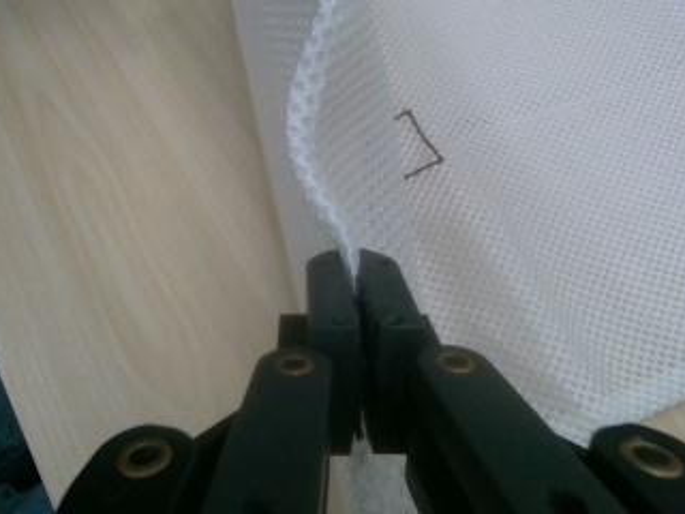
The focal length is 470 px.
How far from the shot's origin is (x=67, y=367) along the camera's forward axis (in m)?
0.186

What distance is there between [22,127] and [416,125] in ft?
0.638

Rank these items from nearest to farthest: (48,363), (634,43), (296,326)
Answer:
(296,326), (48,363), (634,43)

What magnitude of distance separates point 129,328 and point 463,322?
14.5 cm

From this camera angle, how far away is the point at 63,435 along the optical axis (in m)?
0.179

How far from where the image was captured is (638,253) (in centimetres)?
22.5

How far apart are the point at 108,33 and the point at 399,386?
24.9 centimetres

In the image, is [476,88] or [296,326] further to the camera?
[476,88]

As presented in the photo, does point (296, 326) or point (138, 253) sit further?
point (138, 253)

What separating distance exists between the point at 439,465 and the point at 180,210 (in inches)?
7.01

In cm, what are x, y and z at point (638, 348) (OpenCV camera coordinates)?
(12.7, 3.9, 20.9)

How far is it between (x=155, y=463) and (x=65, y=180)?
0.199 metres

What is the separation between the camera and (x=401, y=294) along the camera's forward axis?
0.293 ft

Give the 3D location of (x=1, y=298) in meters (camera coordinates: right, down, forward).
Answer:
(-0.150, 0.018, 0.191)

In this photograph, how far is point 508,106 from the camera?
0.242m

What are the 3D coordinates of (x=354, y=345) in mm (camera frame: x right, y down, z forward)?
(2, 15, 79)

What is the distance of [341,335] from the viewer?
7.8 centimetres

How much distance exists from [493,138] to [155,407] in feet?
0.655

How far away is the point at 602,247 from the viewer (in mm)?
223

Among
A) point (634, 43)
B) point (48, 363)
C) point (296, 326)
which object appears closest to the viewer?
point (296, 326)

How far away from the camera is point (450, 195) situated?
8.86 inches

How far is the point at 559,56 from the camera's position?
253mm
